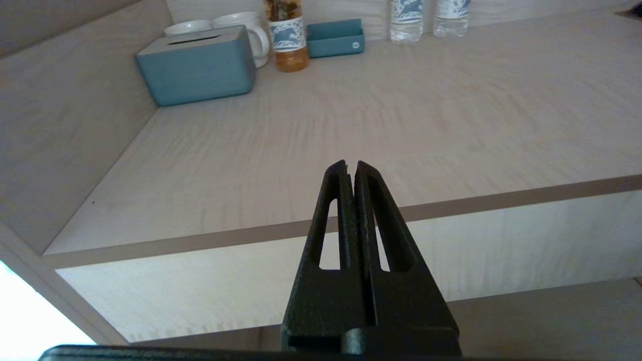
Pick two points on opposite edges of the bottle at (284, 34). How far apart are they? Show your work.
Real size: about 5.7 cm
Opposite edges: (271, 36), (304, 32)
Apparent size = sqrt((304 - 271)^2 + (36 - 32)^2) = 33 px
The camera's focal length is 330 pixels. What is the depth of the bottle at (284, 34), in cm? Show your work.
Distance from the camera = focal length * real size / apparent size = 330 * 5.7 / 33 = 57.0 cm
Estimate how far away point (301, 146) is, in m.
0.369
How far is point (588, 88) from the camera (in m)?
0.394
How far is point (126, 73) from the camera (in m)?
0.446
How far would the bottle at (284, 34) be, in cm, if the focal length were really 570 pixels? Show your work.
Distance from the camera = focal length * real size / apparent size = 570 * 5.7 / 33 = 98.5 cm
